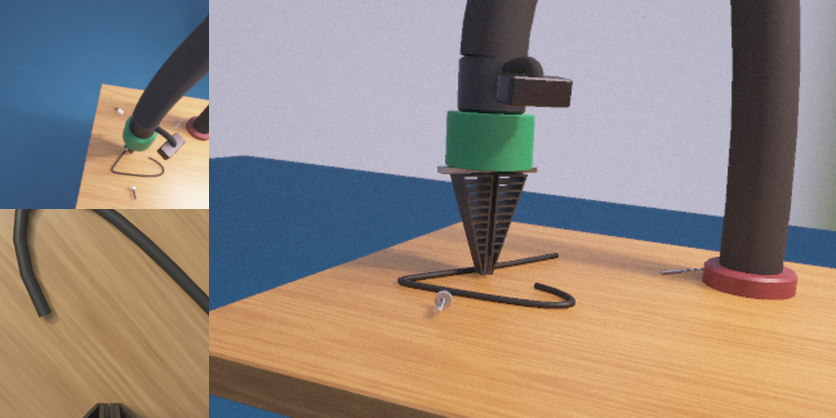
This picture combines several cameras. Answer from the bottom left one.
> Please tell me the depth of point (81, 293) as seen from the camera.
Maybe 0.163 m.
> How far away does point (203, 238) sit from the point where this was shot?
It's 0.159 m away.
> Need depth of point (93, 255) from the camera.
I'd say 0.161 m.
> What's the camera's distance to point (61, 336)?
Close to 0.166 m.
